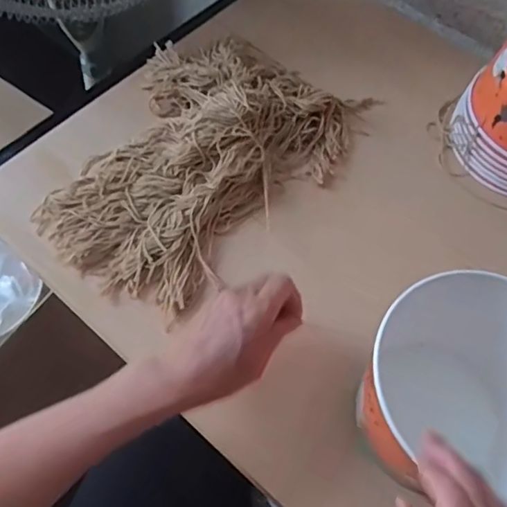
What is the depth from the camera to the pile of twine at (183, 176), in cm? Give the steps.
Edges: (277, 61), (105, 293)
Real size across the line of sight ≈ 31.6 cm
Apparent size = √((277 − 105)² + (293 − 61)²) = 289 px
Focal length ≈ 530 px
Distance = focal length × real size ÷ apparent size = 530 × 31.6 ÷ 289 = 58.0 cm
